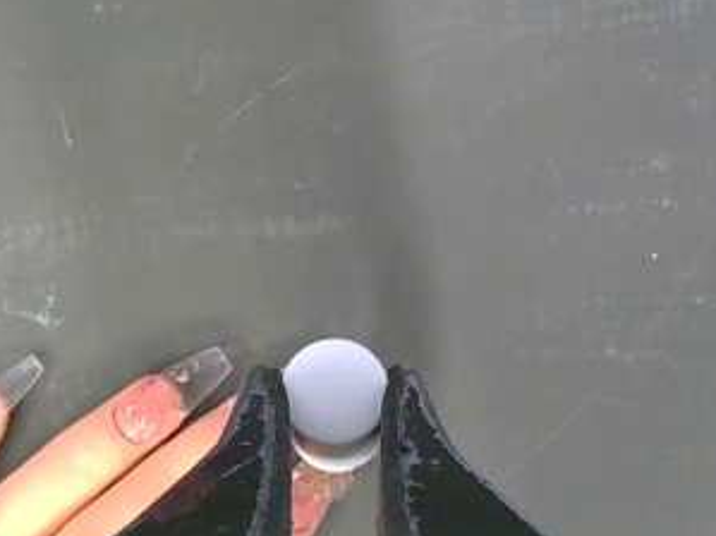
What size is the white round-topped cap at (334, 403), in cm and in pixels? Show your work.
Real span: about 1.5 cm
Edges: (334, 338), (334, 446)
Apparent span = 446 - 338 = 108 px
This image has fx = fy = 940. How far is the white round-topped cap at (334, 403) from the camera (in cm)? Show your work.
Distance from the camera = focal length * real span / apparent span = 940 * 1.5 / 108 = 13.1 cm
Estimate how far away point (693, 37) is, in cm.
15.9
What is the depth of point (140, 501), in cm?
17.1
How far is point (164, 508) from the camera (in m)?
0.091
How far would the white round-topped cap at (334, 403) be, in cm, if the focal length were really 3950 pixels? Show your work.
Distance from the camera = focal length * real span / apparent span = 3950 * 1.5 / 108 = 54.9 cm
